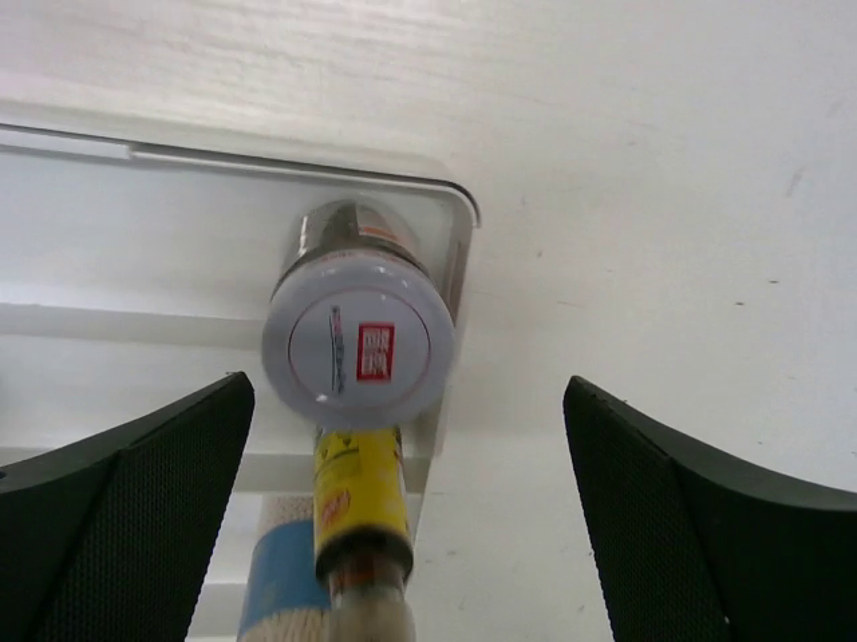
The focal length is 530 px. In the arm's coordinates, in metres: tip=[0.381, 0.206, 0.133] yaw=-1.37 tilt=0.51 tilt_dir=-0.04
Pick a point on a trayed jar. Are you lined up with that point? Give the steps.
Trayed jar: pixel (360, 347)
Going straight down, the gripper lands at: (400, 357)
Offset right in the image ≈ -0.013 m
Offset up in the image ≈ 0.004 m
Image right, in the arm's axes = (cos(yaw), sin(yaw)) = (cos(-1.37), sin(-1.37)) = (0.199, -0.980)
Image up, in the arm's axes = (-sin(yaw), cos(yaw)) = (0.980, 0.199)
Move = offset right × image right + offset up × image up = -0.013 × (0.199, -0.980) + 0.004 × (0.980, 0.199) = (0.001, 0.014) m
Goal = tip + move = (0.381, 0.206) + (0.001, 0.014) = (0.382, 0.220) m
Length of the move = √(0.001² + 0.014²) = 0.014 m
Lined up (within 0.02 m)? 0.014 < 0.02, so yes
